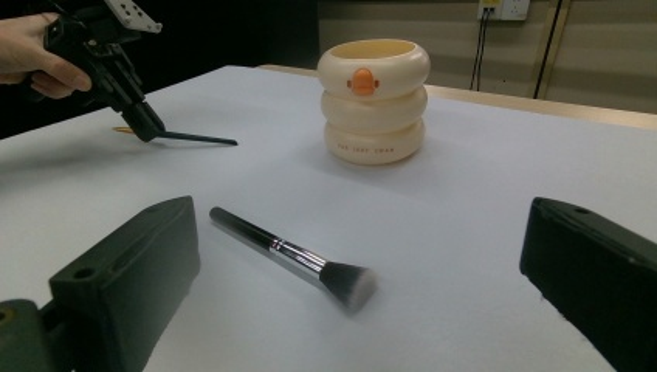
Q: The makeup brush @ (347, 281) stays where it is. Does the cup @ (372, 72) need to move up or down in the image to get there?
A: down
Q: Quick check: is the cup @ (372, 72) too wide for fingers that open to 5 centimeters? Answer yes or no.
A: Yes
